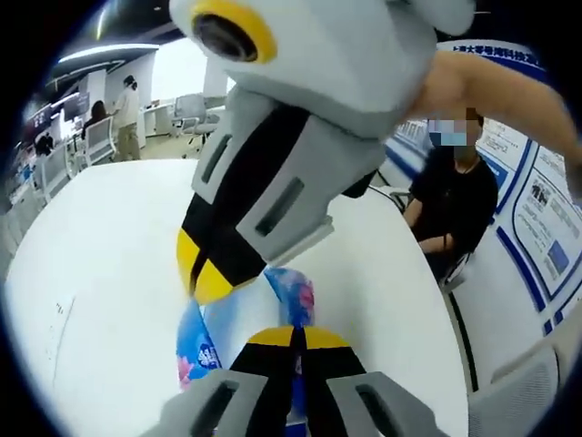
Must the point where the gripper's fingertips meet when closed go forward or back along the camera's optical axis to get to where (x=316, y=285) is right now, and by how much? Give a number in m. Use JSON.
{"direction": "forward", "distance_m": 0.105}

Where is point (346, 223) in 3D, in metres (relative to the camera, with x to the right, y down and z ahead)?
(0.085, -0.023, 0.337)

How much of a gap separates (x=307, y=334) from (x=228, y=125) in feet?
0.363

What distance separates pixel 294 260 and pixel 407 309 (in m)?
0.173

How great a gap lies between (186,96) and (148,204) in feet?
12.779

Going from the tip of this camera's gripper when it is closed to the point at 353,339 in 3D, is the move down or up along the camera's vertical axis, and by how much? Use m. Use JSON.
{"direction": "down", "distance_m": 0.062}

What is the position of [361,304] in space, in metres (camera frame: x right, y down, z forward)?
(0.076, 0.084, 0.218)

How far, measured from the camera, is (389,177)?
2.494 metres

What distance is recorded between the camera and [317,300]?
0.701 ft

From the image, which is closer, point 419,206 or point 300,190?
point 300,190

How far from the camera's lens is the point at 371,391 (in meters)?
0.046

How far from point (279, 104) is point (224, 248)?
0.066 metres

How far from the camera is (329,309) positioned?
0.677 feet

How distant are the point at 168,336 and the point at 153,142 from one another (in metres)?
4.172

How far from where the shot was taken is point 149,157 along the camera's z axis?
6.967 ft

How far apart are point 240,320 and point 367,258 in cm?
20.2

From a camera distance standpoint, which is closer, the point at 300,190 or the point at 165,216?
the point at 300,190

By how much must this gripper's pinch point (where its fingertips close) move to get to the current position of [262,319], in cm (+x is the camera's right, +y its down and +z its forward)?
(-3.6, 3.5, 6.0)

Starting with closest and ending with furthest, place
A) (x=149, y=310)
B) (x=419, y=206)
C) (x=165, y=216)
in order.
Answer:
1. (x=149, y=310)
2. (x=165, y=216)
3. (x=419, y=206)

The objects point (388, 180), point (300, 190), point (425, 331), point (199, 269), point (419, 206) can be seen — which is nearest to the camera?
point (300, 190)

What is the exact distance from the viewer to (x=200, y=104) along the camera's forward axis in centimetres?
250.4

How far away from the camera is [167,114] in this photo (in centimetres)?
249.9

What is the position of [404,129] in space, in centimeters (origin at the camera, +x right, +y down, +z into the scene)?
(144.0, -147.2, 205.8)

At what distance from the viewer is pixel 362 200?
0.414 meters

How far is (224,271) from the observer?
8.3 centimetres

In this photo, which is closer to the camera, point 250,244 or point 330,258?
point 250,244

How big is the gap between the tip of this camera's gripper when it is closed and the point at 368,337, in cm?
12.0
